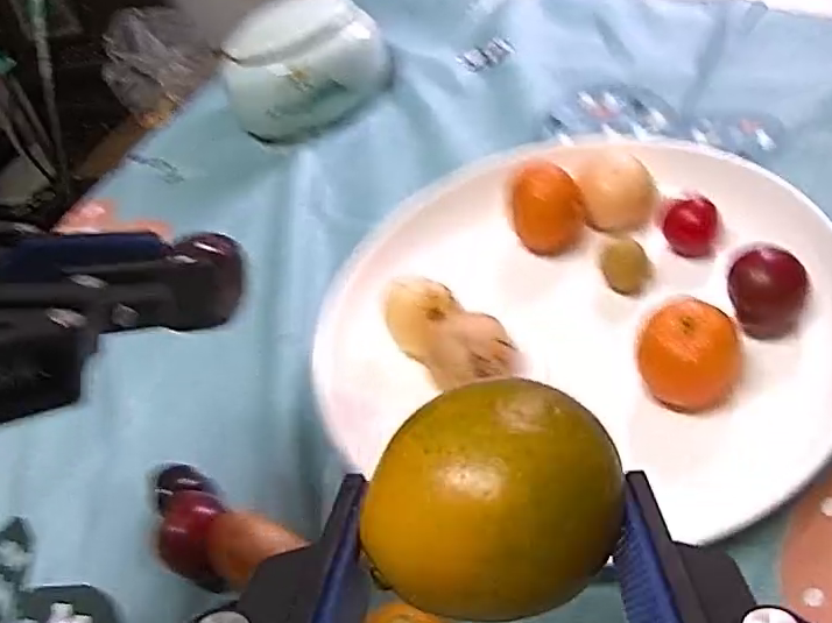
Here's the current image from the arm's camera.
Say right or left: which way should the white plate located at <732, 464> move to be centred horizontally in this photo?
Answer: left
To reach the white plate located at <732, 464>, which vertical direction in the picture must the orange located at <686, 342> travel?
Answer: down
In this gripper camera view, is the orange located at <686, 342> narrow enough to fit between fingers that open to 10 centimeters?
Answer: yep
